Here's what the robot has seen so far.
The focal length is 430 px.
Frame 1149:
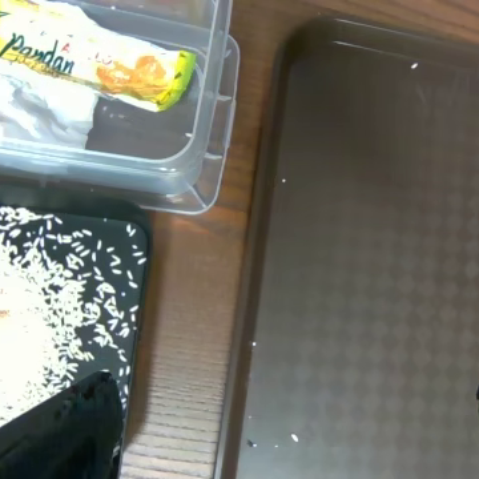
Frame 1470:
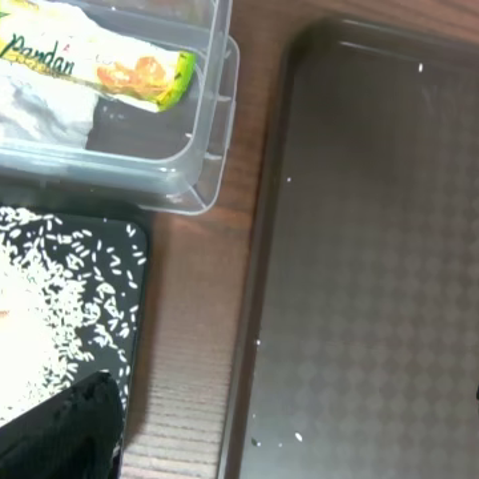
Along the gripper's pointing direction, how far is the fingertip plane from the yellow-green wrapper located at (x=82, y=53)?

24.7 centimeters

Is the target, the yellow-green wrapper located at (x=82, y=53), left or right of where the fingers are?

left

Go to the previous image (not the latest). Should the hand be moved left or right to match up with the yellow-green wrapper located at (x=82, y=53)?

left

